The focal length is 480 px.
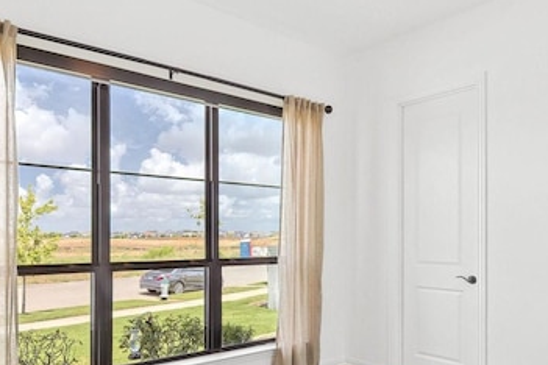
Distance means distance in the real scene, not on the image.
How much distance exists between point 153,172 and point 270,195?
112 cm

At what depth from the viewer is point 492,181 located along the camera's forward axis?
3.66 metres

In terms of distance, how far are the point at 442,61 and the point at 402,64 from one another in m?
0.40

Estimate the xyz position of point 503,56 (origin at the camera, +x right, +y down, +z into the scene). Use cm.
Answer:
(167, -89, 370)

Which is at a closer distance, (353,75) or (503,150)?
(503,150)

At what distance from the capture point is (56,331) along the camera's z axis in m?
2.90

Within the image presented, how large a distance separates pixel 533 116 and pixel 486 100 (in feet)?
1.23

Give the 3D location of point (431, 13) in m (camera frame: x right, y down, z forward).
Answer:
(1.23, -1.30, 4.01)

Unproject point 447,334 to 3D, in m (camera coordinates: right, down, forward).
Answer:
(1.42, 1.26, 3.87)

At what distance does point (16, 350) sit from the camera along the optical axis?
251 centimetres

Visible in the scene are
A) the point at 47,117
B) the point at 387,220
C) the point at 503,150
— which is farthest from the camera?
the point at 387,220

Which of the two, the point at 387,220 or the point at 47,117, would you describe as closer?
the point at 47,117

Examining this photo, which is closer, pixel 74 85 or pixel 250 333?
pixel 74 85

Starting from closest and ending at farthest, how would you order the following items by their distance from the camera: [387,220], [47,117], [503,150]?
[47,117] < [503,150] < [387,220]

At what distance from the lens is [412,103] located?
434cm

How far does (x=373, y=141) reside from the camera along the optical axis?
4.59 meters

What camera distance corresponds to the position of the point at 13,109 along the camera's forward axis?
8.68 ft

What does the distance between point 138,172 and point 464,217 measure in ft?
8.33

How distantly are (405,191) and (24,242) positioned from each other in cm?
307

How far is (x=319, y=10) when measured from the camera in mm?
3913

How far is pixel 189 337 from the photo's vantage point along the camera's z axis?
3528 millimetres

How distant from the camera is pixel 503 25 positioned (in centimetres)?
372

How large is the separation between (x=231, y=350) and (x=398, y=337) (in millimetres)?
1514
